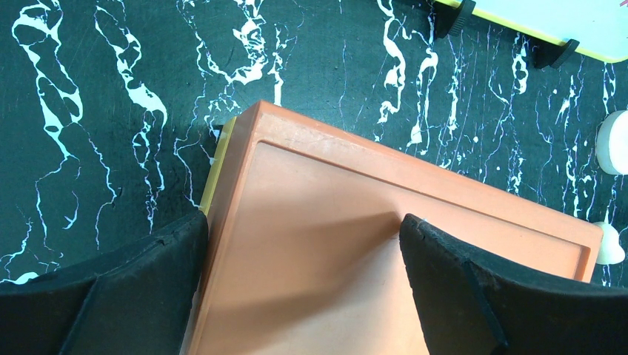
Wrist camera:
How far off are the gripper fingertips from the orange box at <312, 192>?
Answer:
2.1 centimeters
